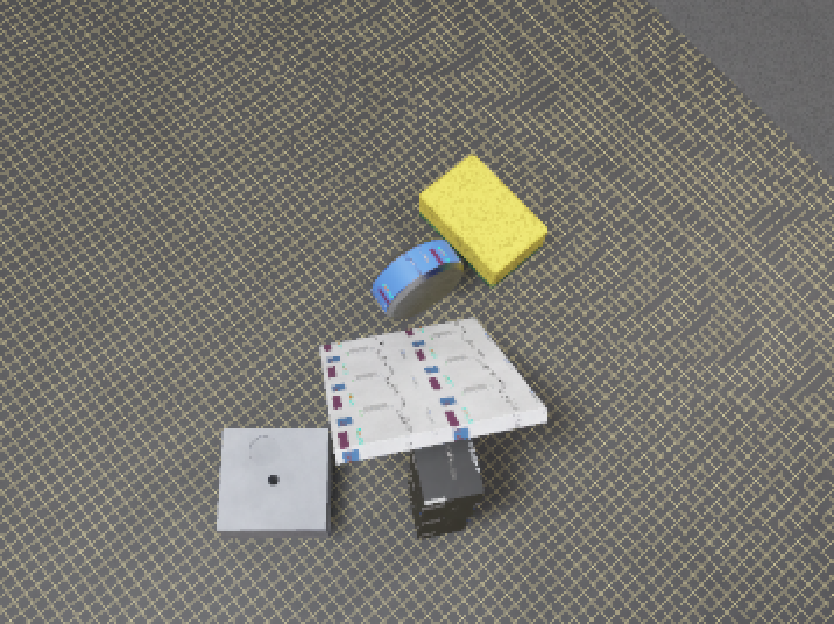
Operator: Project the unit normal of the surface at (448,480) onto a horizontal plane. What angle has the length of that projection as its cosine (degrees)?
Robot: About 90°
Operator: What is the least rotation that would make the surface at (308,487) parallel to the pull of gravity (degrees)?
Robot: About 90°
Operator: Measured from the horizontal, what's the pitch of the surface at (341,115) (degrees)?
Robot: About 0°
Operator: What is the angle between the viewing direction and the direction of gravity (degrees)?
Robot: About 21°
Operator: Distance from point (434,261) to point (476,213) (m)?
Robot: About 0.09 metres
